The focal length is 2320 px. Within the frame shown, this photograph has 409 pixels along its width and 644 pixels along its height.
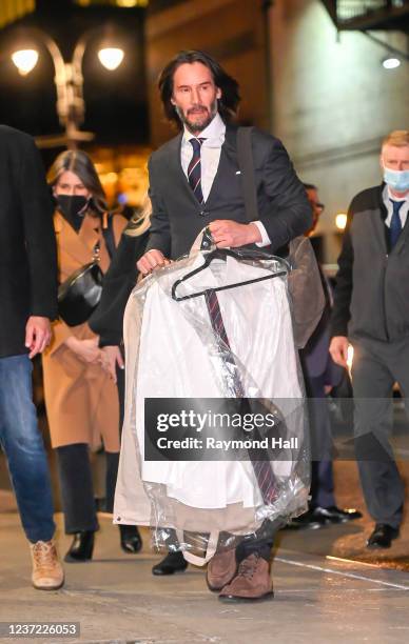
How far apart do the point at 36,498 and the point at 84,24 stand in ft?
235

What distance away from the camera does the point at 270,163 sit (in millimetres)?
8719

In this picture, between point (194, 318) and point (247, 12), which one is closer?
point (194, 318)

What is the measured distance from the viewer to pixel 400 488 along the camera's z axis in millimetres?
10894

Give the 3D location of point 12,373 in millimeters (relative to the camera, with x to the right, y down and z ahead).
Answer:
(-756, 201, 9105)

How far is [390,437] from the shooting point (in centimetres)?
1089

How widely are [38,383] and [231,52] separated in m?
17.4

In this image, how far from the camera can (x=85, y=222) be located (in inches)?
444

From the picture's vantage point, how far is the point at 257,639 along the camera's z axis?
755cm

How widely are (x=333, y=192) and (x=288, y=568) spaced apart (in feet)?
86.4

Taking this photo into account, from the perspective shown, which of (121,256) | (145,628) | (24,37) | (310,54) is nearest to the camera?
(145,628)

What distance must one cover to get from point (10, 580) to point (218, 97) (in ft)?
7.25

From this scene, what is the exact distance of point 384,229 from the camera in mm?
10715

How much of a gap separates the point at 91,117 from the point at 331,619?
69840 mm

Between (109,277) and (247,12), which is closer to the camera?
(109,277)

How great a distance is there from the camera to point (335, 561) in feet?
32.9

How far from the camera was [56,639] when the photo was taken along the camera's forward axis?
7.60 metres

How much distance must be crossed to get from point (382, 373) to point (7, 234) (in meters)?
2.29

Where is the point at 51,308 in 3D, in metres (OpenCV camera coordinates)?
(-0.61, -0.05, 9.17)

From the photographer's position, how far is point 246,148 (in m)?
8.71

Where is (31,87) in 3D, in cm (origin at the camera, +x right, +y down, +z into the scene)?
(-594, -804, 7934)

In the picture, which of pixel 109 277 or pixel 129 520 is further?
pixel 109 277

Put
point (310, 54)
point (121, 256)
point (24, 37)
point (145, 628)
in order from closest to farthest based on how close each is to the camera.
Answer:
point (145, 628), point (121, 256), point (310, 54), point (24, 37)
